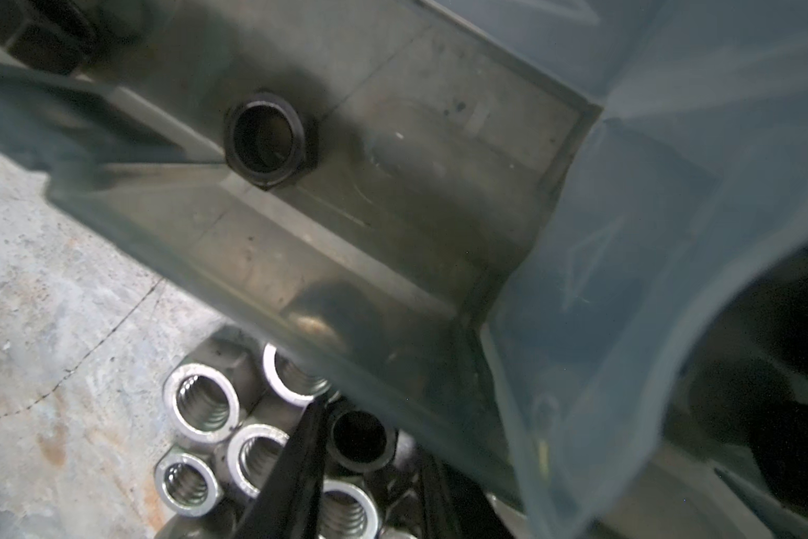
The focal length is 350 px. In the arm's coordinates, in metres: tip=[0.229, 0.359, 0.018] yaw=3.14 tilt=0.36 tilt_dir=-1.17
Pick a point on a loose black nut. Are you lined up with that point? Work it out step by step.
Loose black nut: pixel (360, 441)
Where the gripper would land: (365, 418)
Gap right in the image ~ -0.001 m
Gap up in the image ~ -0.007 m
Image right, in the arm's axes = (cos(yaw), sin(yaw)) = (cos(3.14), sin(3.14)) = (-1.000, 0.002)
Image up, in the arm's axes = (-sin(yaw), cos(yaw)) = (-0.002, -1.000)
Move = gap right * image right + gap up * image up = -0.001 * (-1.000, 0.002) + (-0.007) * (-0.002, -1.000) = (0.001, 0.007) m
New position = tip + move = (0.229, 0.359) + (0.001, 0.007) = (0.230, 0.366) m
Distance to move = sqrt(0.001**2 + 0.007**2) = 0.007 m
Lined up (within 0.02 m)? 0.007 < 0.02, so yes
